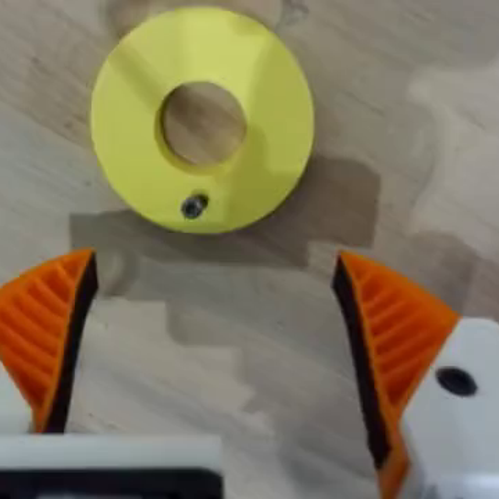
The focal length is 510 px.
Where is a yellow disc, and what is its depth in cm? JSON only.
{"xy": [201, 43], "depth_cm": 19.2}
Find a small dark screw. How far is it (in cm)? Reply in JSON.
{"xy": [194, 205], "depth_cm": 21.2}
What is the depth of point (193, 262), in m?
0.244
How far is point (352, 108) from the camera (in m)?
0.210
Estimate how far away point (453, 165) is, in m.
0.216
